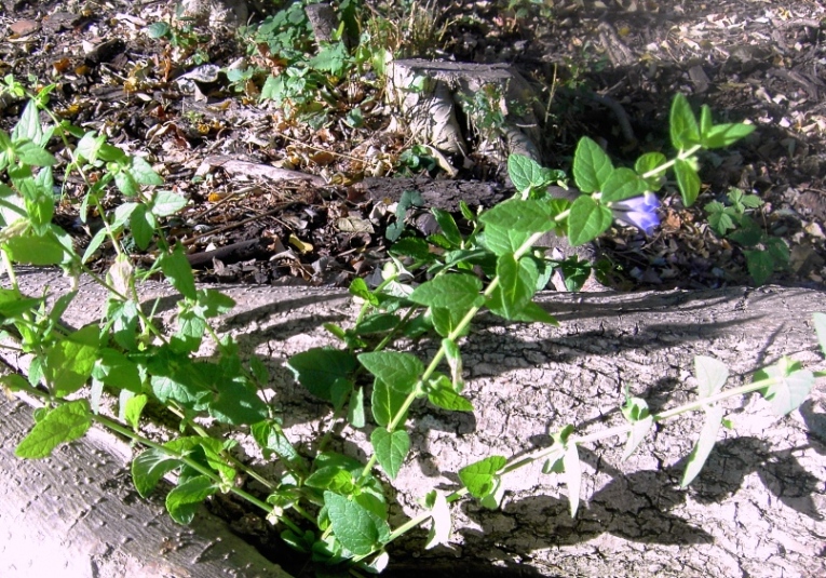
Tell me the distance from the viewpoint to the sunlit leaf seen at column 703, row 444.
50.7 cm

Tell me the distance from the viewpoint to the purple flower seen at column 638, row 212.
49.1 cm

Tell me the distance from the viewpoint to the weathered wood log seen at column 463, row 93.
124.7 cm

